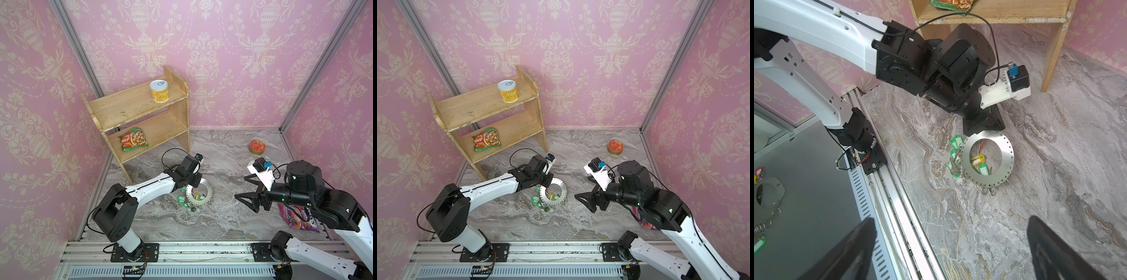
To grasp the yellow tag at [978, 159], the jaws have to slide right.
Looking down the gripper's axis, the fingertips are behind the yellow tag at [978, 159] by 32 cm.
